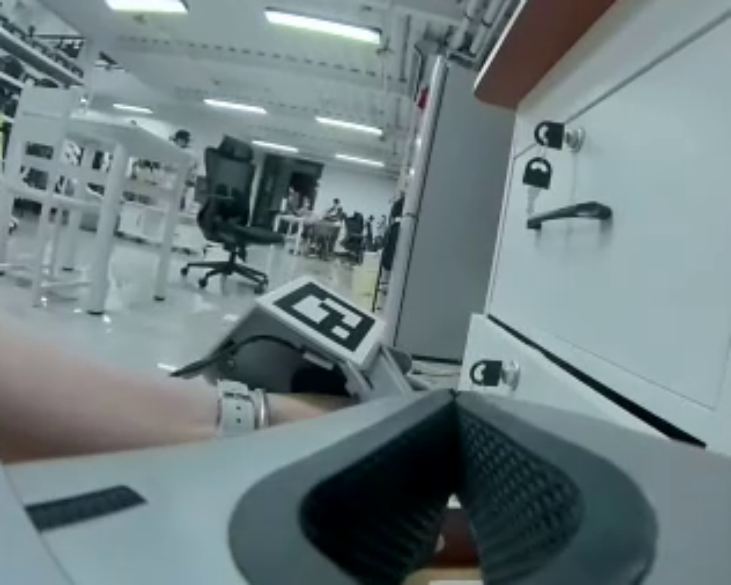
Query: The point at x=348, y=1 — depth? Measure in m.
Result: The z-distance from the camera to the point at x=348, y=1 is 2.62 m.
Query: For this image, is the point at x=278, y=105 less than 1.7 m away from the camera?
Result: no
